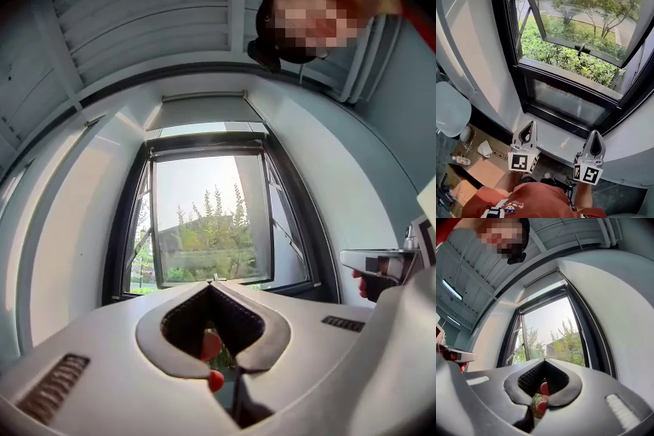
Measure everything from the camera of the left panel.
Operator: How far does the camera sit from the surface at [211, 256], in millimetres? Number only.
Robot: 712
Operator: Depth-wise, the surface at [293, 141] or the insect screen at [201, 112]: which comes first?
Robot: surface at [293, 141]
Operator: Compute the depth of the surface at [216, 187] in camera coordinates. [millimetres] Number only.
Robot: 736
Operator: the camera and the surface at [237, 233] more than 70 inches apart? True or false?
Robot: False
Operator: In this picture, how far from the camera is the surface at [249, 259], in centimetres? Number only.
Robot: 72.0
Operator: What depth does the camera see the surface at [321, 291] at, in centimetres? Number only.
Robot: 33.5
